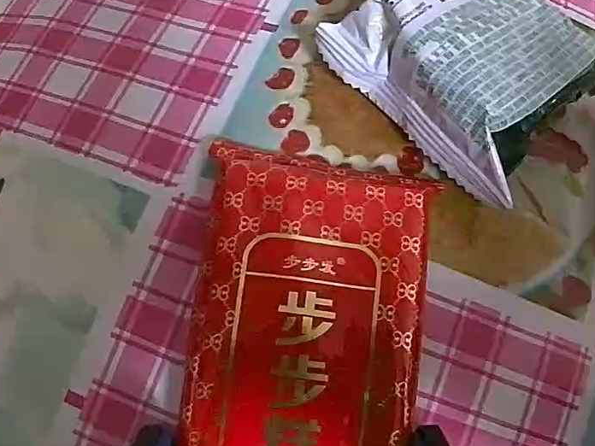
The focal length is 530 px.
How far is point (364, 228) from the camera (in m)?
0.123
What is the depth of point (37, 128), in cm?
13.9
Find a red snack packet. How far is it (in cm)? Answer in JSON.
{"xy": [306, 335], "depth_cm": 12.0}
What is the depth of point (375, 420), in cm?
11.8
